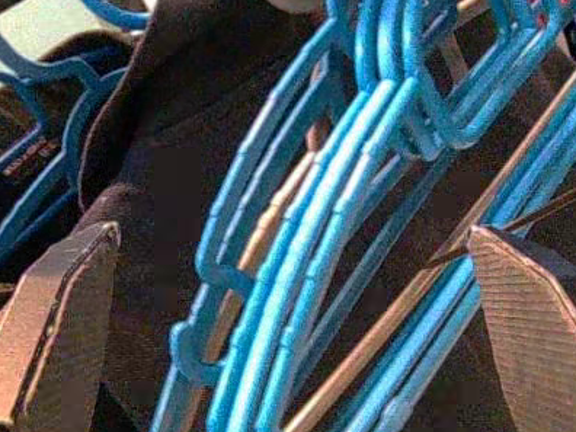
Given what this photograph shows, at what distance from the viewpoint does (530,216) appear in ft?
0.679

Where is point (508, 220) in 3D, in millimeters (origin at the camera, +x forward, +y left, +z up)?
(208, -74, -1)

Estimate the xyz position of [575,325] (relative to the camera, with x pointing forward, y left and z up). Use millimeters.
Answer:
(82, -37, -14)

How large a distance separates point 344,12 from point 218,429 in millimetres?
112

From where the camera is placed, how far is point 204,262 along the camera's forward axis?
0.169 m

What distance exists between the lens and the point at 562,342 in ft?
0.277

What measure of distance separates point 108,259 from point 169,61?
13.3 centimetres

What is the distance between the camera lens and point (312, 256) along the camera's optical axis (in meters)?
0.142

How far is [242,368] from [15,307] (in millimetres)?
68

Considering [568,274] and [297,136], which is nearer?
[568,274]

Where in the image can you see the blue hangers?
(364, 200)

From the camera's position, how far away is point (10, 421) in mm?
66

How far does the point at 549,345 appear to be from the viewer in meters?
0.088

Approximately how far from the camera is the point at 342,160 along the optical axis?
5.72 inches

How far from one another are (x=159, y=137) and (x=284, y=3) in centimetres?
8.0

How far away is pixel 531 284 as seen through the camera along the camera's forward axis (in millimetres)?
92

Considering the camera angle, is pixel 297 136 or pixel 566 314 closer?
pixel 566 314

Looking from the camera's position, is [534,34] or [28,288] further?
[534,34]
